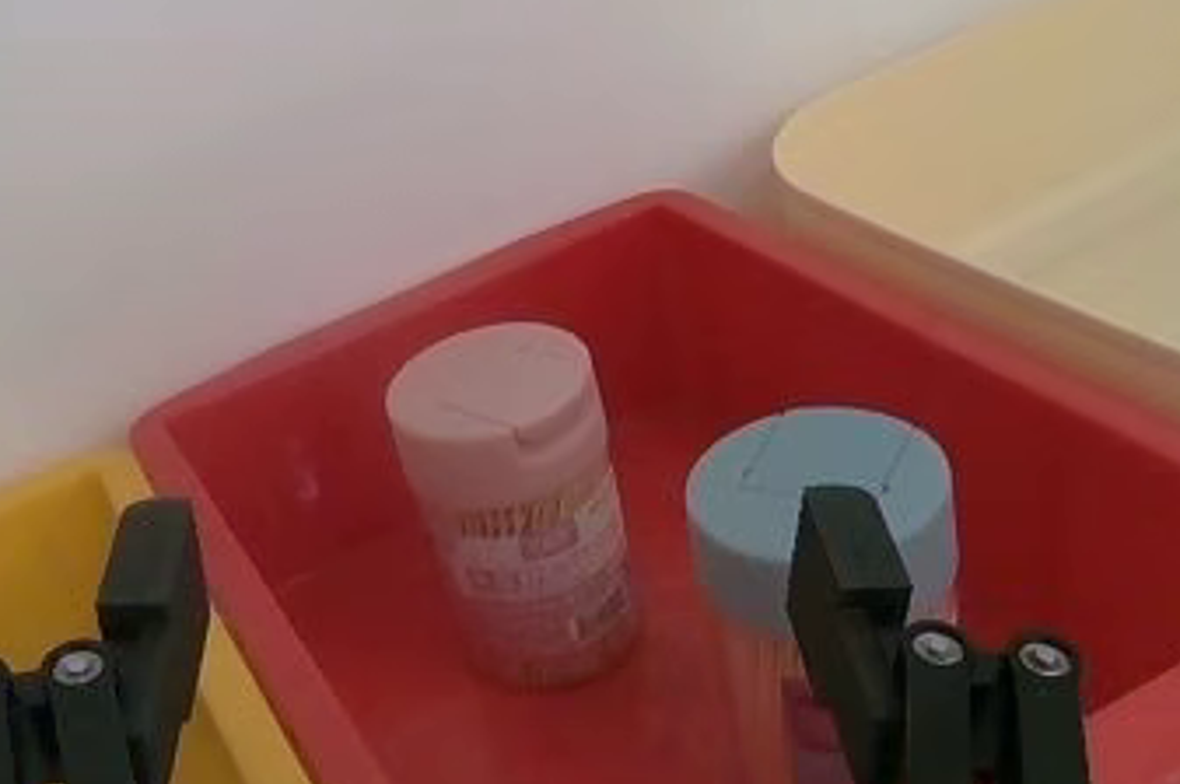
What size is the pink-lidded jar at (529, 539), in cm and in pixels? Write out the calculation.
Actual size ≈ 9.6 cm
Edge pixels: (473, 329), (567, 681)
Apparent size = √((567 − 473)² + (681 − 329)²) = 364 px
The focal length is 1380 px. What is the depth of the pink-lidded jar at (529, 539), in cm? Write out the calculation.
Depth = focal length × actual size ÷ apparent size = 1380 × 9.6 ÷ 364 = 36.4 cm
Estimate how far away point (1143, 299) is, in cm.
48.6
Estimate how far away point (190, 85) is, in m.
0.366
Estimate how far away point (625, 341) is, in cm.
45.3
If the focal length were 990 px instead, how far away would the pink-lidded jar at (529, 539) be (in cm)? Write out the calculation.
Depth = focal length × actual size ÷ apparent size = 990 × 9.6 ÷ 364 = 26.1 cm
